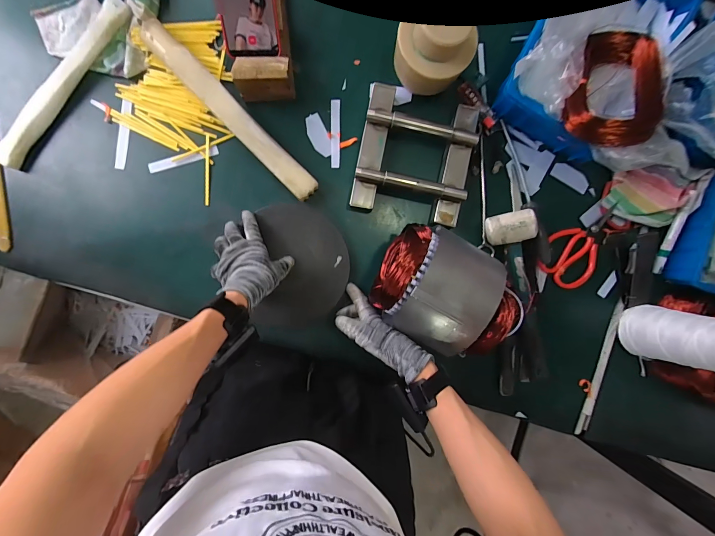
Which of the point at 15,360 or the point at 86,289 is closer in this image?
the point at 86,289

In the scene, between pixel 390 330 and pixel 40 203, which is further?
pixel 40 203

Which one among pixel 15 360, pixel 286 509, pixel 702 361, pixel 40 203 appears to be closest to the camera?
pixel 286 509

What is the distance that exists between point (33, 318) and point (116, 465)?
0.84 meters

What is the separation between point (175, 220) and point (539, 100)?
0.57m

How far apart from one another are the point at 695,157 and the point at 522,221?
11.88 inches

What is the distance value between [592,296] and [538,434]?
1084mm

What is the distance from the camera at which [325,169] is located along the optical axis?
1.778 feet

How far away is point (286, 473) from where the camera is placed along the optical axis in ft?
0.97

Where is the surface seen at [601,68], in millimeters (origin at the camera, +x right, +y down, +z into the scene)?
(360, -295, 489)

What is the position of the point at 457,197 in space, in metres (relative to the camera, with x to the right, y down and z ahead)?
(0.156, -0.110, 0.515)

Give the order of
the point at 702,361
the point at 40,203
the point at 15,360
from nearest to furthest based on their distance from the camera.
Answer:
the point at 702,361 < the point at 40,203 < the point at 15,360

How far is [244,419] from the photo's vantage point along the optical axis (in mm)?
404

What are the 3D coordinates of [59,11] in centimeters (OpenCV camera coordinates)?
(-45.1, -38.8, 50.1)

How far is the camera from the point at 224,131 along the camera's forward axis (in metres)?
0.53

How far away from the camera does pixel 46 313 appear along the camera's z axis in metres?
0.84

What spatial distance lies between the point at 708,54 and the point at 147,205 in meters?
0.83

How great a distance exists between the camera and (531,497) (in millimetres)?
325

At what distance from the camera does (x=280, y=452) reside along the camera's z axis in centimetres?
34.5

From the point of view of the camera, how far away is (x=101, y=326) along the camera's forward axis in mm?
1016

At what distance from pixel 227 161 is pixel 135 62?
0.20 meters

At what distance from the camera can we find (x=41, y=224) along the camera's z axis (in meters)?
0.50

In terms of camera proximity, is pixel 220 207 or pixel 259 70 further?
pixel 220 207
